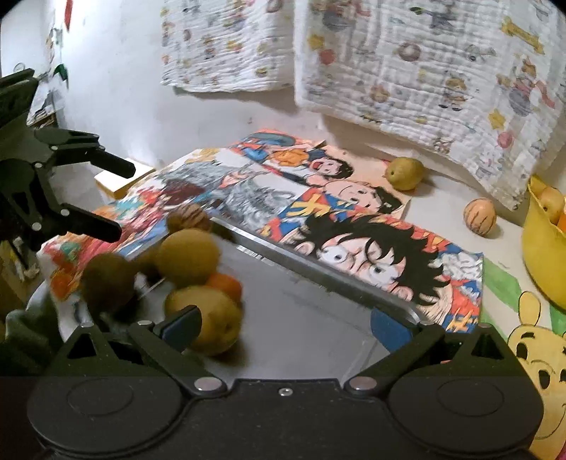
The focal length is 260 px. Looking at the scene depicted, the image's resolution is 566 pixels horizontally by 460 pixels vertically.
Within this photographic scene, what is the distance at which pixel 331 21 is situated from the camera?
299mm

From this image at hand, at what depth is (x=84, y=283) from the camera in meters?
0.189

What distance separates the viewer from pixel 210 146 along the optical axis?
730 mm

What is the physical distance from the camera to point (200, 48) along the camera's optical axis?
513 mm

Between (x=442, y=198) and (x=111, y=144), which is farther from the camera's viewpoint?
(x=111, y=144)

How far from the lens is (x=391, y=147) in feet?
1.350

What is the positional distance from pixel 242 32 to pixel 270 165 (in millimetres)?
327

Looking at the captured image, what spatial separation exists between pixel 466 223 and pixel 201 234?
14.03 inches

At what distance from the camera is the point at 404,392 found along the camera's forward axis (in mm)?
48

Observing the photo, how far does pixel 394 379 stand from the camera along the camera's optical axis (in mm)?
54

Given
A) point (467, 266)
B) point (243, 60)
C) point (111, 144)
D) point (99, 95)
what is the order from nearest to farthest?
1. point (467, 266)
2. point (243, 60)
3. point (99, 95)
4. point (111, 144)

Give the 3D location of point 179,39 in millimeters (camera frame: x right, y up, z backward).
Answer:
(-294, 565, -522)

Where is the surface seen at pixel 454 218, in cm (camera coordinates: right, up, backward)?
(25.6, 3.8, -34.3)

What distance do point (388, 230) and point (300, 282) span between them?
0.138 meters

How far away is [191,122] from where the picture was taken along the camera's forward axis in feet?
2.363

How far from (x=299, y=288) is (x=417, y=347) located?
0.606 ft

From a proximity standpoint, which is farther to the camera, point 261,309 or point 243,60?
point 243,60

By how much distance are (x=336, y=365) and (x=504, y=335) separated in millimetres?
184

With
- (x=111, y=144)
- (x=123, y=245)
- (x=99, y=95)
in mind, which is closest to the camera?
(x=123, y=245)

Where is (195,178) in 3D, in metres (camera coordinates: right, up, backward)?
(-0.148, 0.107, -0.404)

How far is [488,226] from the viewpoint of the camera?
29.3 cm

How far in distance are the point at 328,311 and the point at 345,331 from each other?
1.00 inches

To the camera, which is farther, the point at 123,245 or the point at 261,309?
the point at 123,245
